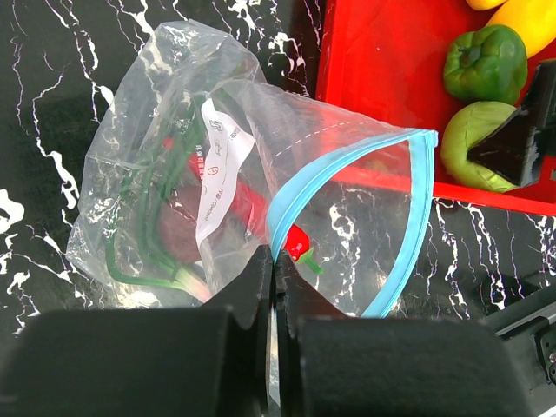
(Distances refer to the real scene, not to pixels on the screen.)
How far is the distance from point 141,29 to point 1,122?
0.478 feet

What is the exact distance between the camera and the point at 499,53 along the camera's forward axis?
345mm

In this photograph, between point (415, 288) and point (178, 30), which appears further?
point (415, 288)

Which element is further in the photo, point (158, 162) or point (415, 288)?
point (415, 288)

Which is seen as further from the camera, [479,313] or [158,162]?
[479,313]

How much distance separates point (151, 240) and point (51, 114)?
140mm

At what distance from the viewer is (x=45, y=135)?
0.294 metres

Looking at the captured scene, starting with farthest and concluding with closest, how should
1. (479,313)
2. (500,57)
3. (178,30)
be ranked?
(479,313) → (500,57) → (178,30)

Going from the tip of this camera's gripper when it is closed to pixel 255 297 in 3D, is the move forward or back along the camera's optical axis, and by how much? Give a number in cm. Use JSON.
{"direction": "back", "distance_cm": 5.9}

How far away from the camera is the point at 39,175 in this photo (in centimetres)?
29.4

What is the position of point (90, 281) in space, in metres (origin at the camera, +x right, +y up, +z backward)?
(-0.171, -0.063, -0.306)

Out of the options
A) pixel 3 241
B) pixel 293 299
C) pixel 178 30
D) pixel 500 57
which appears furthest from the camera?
pixel 500 57

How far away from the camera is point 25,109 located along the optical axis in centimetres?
29.0

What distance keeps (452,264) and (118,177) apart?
1.275ft

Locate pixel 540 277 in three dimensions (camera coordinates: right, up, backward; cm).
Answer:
(35.7, -9.0, -45.7)

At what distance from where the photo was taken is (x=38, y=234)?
29.4 cm

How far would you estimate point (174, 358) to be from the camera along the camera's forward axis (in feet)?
0.104

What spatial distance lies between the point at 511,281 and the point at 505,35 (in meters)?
0.301

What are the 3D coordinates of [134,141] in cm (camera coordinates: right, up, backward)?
(-13.5, 6.6, -31.4)

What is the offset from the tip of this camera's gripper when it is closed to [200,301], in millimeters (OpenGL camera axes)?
(-73, -66, -173)

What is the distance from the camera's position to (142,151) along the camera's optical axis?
31.5 cm

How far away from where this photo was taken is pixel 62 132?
11.73 inches

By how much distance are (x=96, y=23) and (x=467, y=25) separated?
1.364 feet

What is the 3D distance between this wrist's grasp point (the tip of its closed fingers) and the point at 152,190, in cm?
20.7

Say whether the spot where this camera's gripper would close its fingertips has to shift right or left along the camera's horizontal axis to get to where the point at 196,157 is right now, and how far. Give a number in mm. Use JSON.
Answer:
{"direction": "left", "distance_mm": 75}

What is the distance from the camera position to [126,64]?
1.023ft

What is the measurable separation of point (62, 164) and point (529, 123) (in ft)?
1.316
